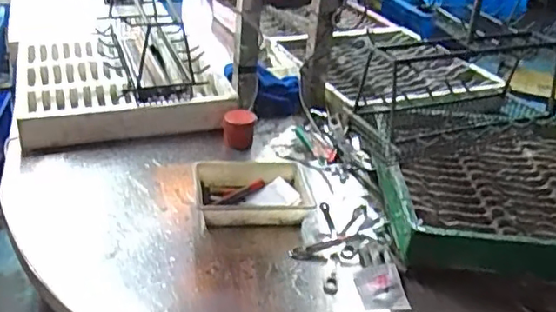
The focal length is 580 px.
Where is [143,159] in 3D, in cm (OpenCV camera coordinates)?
(-31.2, 0.8, 132.2)

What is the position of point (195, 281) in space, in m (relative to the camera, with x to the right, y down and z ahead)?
(-0.147, 0.221, 1.026)

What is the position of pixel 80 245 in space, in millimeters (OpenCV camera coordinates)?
(-369, 167, 1067)

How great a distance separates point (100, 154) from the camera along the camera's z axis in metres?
1.331

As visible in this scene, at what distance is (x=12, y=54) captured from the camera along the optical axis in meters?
1.697

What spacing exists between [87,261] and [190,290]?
0.652ft

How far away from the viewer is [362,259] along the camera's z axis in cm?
109.9

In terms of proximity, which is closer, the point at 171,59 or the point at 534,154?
the point at 171,59

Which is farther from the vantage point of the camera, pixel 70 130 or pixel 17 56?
pixel 17 56

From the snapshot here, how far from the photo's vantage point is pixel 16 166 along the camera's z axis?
1.269m

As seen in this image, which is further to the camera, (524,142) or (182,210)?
(524,142)

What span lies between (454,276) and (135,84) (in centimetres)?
65.9

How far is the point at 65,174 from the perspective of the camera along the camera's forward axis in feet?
4.117

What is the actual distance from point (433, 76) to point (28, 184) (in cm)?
115.7

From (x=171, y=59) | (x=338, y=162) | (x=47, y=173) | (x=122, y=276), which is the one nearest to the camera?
(x=122, y=276)

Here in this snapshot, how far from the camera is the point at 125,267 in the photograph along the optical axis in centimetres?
102.9

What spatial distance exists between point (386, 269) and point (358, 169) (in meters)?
0.349

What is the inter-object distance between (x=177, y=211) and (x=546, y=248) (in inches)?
27.07

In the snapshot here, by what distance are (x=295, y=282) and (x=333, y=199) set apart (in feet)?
0.996

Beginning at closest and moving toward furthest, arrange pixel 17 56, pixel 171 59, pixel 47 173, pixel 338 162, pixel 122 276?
pixel 122 276 < pixel 171 59 < pixel 47 173 < pixel 338 162 < pixel 17 56

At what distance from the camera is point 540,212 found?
1.186 metres

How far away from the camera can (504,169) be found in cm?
130.6

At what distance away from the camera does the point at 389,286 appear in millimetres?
1038
